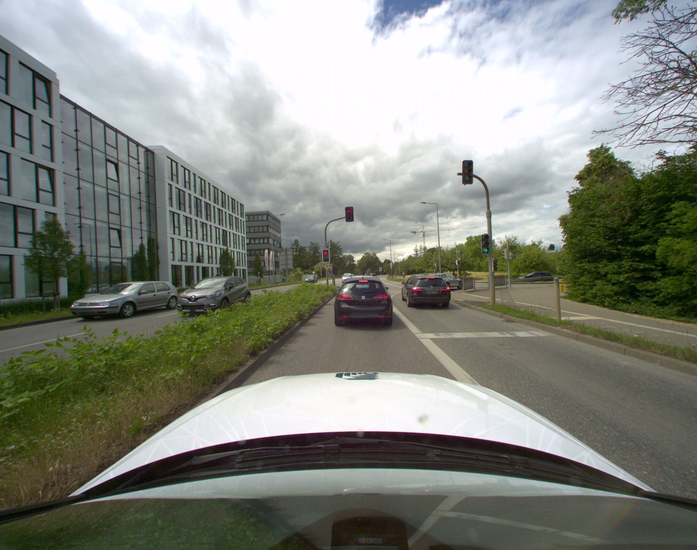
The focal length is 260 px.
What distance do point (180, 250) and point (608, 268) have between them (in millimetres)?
42600

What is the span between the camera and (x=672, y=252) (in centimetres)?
797

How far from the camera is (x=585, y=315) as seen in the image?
353 inches

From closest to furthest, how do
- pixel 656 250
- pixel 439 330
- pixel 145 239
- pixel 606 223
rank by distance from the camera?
pixel 439 330
pixel 656 250
pixel 606 223
pixel 145 239

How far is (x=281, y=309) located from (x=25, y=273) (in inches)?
940

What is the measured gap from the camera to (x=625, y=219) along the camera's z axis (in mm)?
11851

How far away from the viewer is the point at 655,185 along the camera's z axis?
962 cm

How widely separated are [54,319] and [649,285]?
71.7 feet

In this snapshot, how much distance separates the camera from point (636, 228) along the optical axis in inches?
410

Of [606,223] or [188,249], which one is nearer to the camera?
[606,223]

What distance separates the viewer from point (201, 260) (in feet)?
135

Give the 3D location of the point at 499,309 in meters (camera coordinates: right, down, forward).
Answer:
(5.14, 1.25, 9.15)

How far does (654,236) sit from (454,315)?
7929mm

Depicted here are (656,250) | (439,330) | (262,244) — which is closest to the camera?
(439,330)

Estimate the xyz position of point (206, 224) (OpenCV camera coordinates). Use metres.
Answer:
(-24.04, -7.90, 42.56)

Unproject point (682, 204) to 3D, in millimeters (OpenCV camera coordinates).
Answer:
(12410, -2563, 9840)

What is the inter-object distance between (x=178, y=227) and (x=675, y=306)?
146ft

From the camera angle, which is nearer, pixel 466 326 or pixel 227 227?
pixel 466 326

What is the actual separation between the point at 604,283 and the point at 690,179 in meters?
4.44

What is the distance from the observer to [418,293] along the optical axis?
432 inches

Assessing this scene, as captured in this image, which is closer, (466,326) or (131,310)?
(466,326)

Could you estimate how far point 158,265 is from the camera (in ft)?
108

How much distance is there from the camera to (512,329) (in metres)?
6.95
